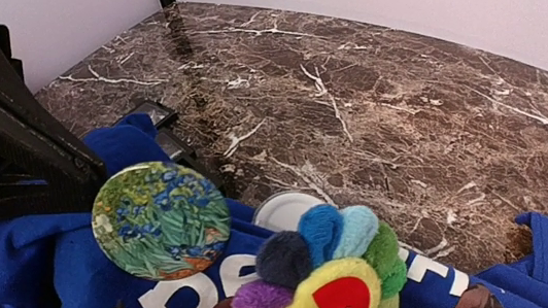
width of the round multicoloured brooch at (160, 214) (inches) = 1.7
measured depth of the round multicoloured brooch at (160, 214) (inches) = 4.0
